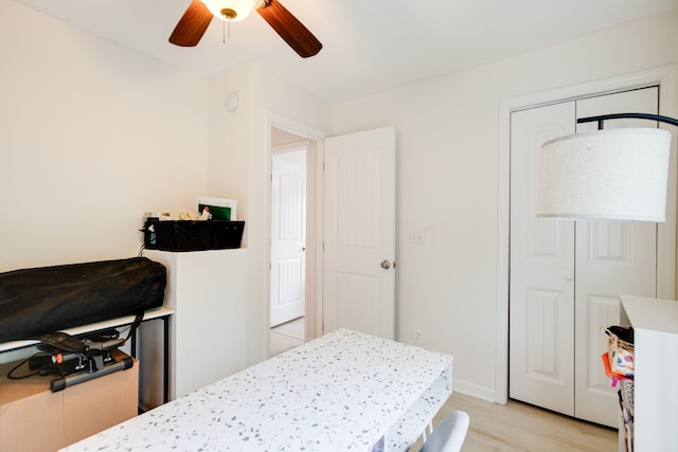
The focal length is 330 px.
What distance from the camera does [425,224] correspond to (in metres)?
2.54

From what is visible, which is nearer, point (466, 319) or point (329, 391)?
point (329, 391)

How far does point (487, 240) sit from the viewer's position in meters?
2.27

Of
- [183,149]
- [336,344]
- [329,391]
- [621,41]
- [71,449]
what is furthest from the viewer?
[183,149]

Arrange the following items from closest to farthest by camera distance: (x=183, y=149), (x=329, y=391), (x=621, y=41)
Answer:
1. (x=329, y=391)
2. (x=621, y=41)
3. (x=183, y=149)

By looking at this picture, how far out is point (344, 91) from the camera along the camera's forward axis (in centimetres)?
277

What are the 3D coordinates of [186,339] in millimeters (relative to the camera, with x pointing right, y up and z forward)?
(-912, -680, 1963)

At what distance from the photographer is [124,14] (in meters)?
1.80

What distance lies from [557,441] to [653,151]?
1738mm

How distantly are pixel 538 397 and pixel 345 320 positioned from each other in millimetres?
1453

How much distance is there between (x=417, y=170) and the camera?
2580mm

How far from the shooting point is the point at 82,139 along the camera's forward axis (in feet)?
6.46

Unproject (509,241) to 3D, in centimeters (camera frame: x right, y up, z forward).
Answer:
(117, -11, 225)

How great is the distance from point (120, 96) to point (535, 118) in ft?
8.91

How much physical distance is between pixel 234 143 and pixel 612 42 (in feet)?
8.02

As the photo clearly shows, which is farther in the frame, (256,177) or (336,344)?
(256,177)

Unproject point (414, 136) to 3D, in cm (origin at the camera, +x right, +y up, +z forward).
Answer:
(60, 71, 259)

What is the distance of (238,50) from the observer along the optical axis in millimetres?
2162

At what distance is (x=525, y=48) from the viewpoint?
2088 mm

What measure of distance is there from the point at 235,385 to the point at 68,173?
175 cm

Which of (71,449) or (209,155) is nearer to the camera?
(71,449)

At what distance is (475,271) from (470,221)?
35 centimetres

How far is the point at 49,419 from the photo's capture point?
54.9 inches
